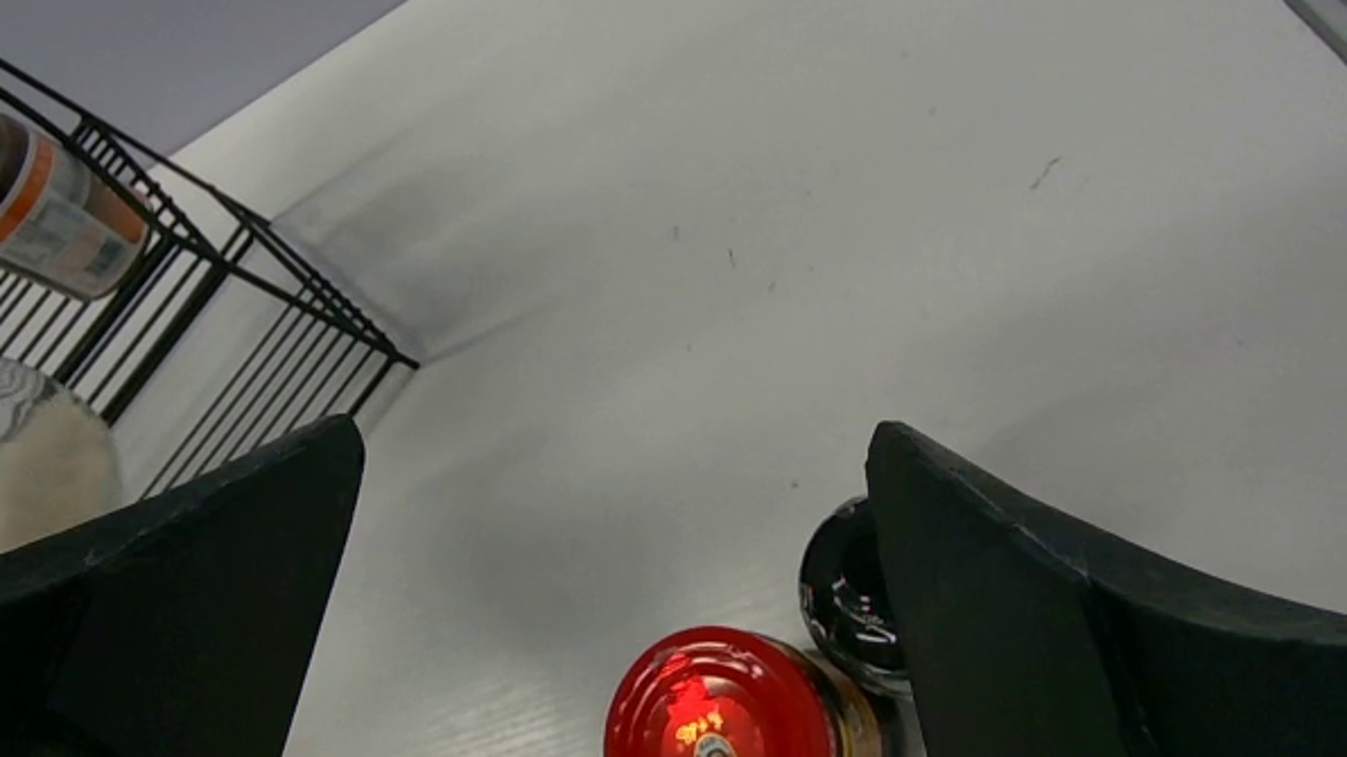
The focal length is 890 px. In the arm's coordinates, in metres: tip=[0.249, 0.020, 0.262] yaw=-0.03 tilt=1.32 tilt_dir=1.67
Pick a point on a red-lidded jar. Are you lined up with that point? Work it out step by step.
Red-lidded jar: at (746, 753)
Going straight down, the gripper lands at: (835, 566)
Error right in the image ≈ -0.021 m
Error up in the image ≈ -0.051 m
Image right, in the arm's axes = (cos(yaw), sin(yaw)) = (cos(-0.03), sin(-0.03)) = (1.000, -0.030)
Image up, in the arm's axes = (-sin(yaw), cos(yaw)) = (0.030, 1.000)
Move = error right · image right + error up · image up = -0.021 · (1.000, -0.030) + (-0.051) · (0.030, 1.000) = (-0.023, -0.050) m
Target = tip + move = (0.249, 0.020) + (-0.023, -0.050) = (0.226, -0.030) m
Distance to move = √((-0.023)² + (-0.050)²) = 0.055 m
Lined up (within 0.02 m)? 0.055 ≥ 0.02, so no
